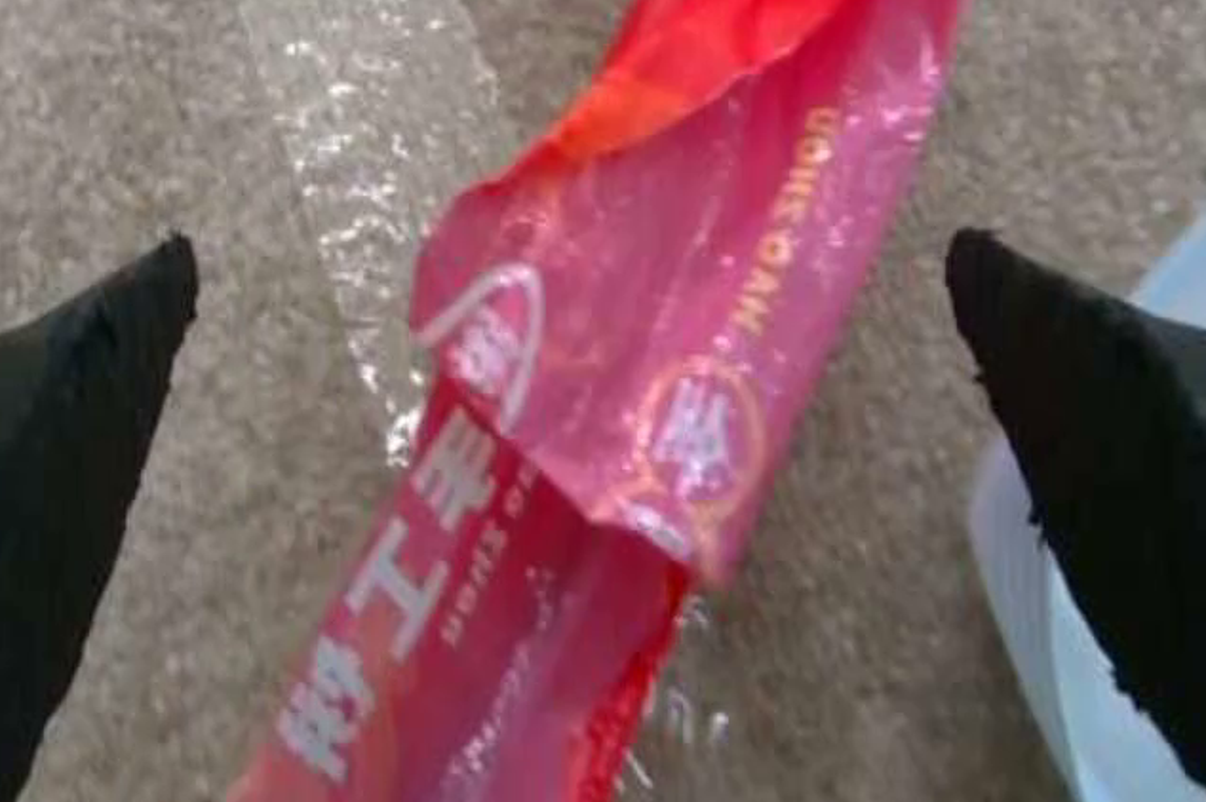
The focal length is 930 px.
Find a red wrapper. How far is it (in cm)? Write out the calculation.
Position in the image: (630, 303)
Edges: (440, 225), (809, 392)
Span in pixels = √((809 − 440)² + (392 − 225)²) = 405 px
Physical span ≈ 5.1 cm
Depth = focal length × physical span / span in pixels = 930 × 5.1 / 405 = 11.7 cm
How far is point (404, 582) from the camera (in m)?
0.130
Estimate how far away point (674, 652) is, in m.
0.149
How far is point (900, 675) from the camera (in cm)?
15.1
